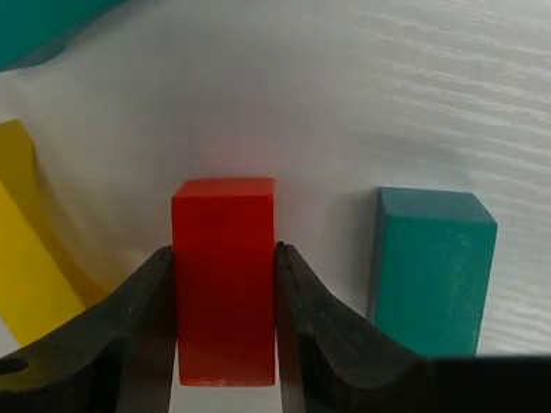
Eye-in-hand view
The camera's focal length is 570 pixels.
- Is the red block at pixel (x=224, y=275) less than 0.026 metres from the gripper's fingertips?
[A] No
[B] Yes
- [B] Yes
